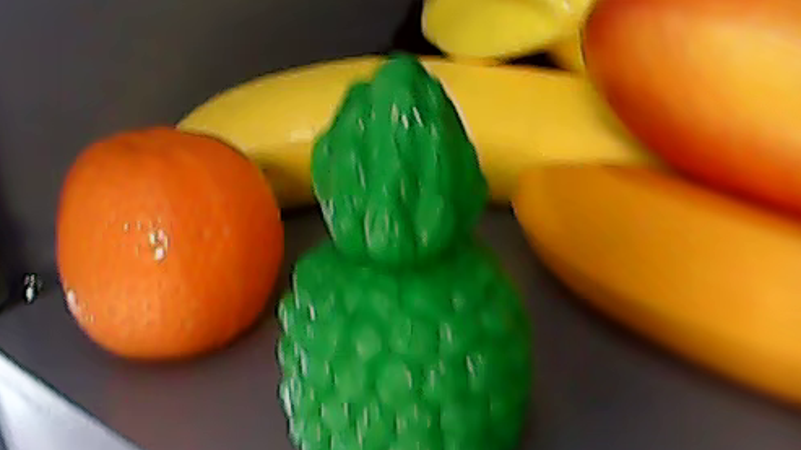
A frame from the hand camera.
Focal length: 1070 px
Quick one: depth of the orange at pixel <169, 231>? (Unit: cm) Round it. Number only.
21

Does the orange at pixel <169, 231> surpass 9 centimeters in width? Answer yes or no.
no

